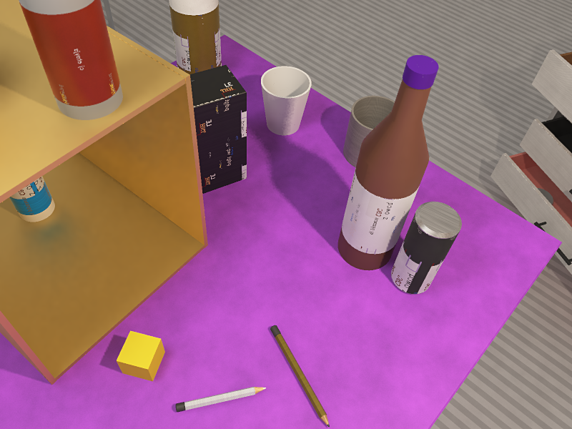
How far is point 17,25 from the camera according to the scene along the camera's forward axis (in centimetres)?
51.7

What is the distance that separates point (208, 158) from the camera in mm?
709

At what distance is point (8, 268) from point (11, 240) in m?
0.044

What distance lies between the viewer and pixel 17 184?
39.2 cm

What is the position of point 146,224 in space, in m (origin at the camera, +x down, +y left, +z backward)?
(0.014, 0.193, -0.712)

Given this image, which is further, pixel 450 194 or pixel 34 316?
pixel 450 194

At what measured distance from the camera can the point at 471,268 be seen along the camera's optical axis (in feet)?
2.318

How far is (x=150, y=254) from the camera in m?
0.683

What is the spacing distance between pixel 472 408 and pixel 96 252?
44.63 inches

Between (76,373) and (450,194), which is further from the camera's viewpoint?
(450,194)

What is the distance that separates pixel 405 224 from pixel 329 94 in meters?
1.507

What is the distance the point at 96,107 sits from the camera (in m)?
0.432

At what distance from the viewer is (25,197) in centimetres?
66.5

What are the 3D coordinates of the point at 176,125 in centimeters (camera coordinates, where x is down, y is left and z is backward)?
(-9.4, 11.6, -54.6)

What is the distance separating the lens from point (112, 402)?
569 millimetres

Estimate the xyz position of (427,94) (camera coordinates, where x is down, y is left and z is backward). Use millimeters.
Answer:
(-115, -135, -496)

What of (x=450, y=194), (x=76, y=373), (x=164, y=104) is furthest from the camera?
(x=450, y=194)

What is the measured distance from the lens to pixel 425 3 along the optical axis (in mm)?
2661

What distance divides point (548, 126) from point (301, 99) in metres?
1.130

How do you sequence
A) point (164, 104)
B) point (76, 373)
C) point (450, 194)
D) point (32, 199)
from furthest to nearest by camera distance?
1. point (450, 194)
2. point (32, 199)
3. point (76, 373)
4. point (164, 104)

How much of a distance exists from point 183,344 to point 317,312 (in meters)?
0.169

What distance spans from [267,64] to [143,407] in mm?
640

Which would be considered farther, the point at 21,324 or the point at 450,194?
the point at 450,194
